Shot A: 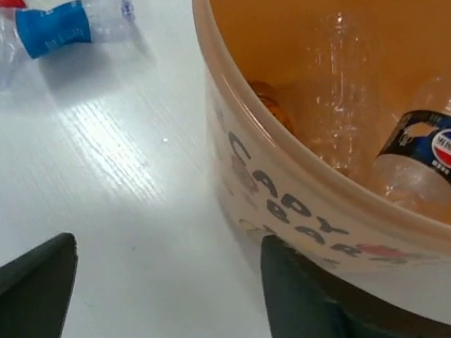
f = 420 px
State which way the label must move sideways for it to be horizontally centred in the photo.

Left.

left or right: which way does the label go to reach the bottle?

Left.

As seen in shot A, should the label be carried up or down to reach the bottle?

Up.

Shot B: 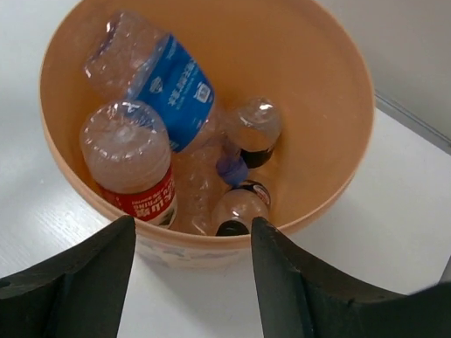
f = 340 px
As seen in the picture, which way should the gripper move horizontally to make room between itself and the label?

Right.

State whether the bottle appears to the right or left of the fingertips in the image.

Left.

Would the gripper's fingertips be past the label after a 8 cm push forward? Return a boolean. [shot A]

False

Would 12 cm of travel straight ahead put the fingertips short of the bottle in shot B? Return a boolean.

False

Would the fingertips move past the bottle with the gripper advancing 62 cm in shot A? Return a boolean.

True

